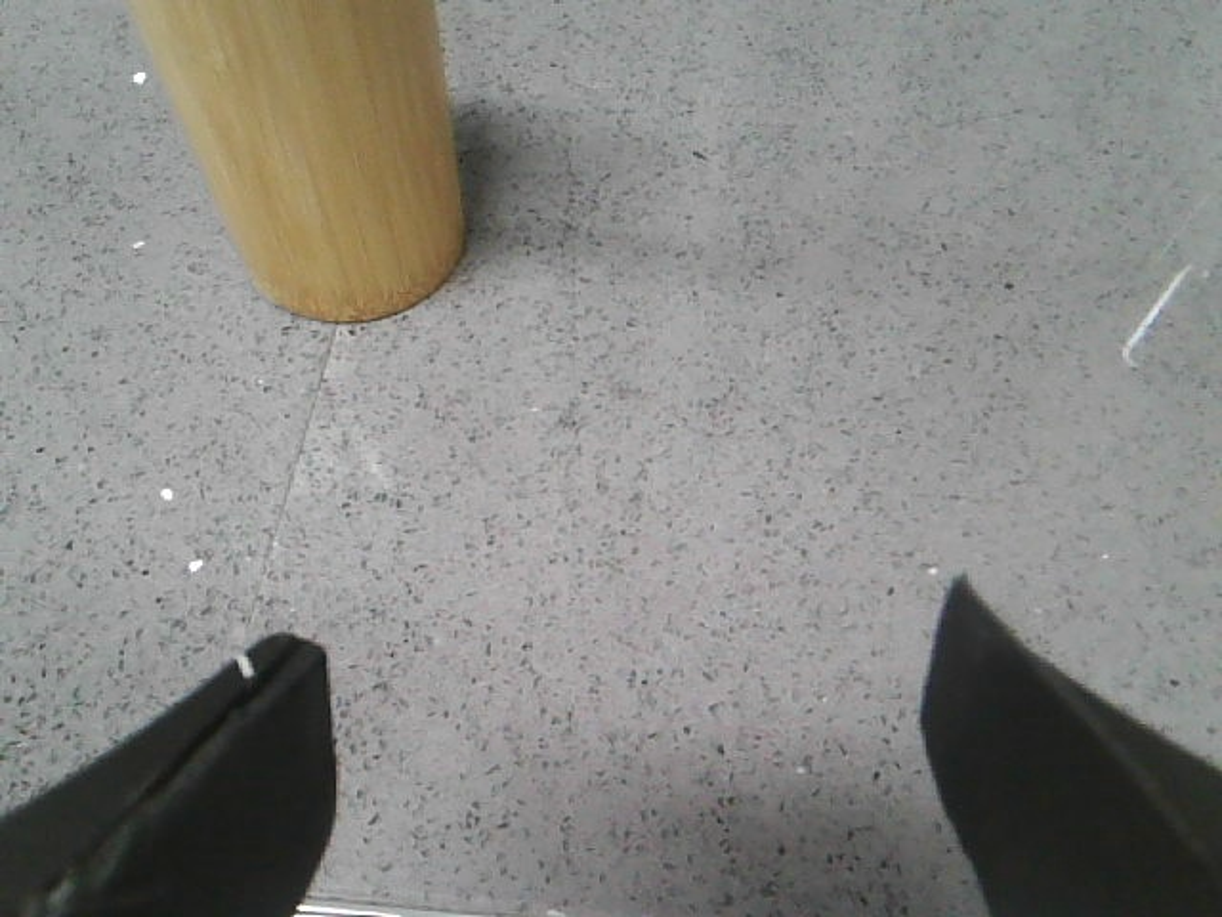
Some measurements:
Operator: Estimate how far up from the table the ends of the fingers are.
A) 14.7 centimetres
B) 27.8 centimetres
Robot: A
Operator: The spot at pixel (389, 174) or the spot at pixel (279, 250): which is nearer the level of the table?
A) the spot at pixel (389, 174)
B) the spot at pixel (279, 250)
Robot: B
